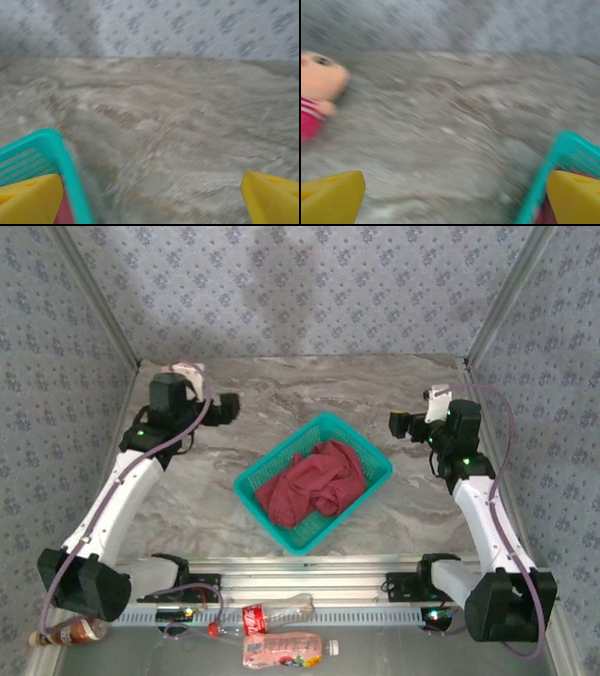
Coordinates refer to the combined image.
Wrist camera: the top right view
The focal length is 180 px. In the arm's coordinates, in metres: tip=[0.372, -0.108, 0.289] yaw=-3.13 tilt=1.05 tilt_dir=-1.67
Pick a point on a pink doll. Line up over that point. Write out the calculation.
Pink doll: pixel (315, 93)
Where the gripper would land: (425, 219)
Gap right in the picture ≈ -0.219 m
Gap up in the picture ≈ 0.188 m
Picture right, in the arm's axes = (cos(yaw), sin(yaw)) = (cos(-3.13), sin(-3.13)) = (-1.000, -0.012)
Picture up, in the arm's axes = (-sin(yaw), cos(yaw)) = (0.012, -1.000)
Move = gap right × picture right + gap up × picture up = -0.219 × (-1.000, -0.012) + 0.188 × (0.012, -1.000) = (0.221, -0.185) m
New position = tip + move = (0.372, -0.108) + (0.221, -0.185) = (0.593, -0.293) m
Distance to move = √(0.221² + (-0.185)²) = 0.288 m
Lined up already (within 0.02 m)? 0.288 ≥ 0.02, so no
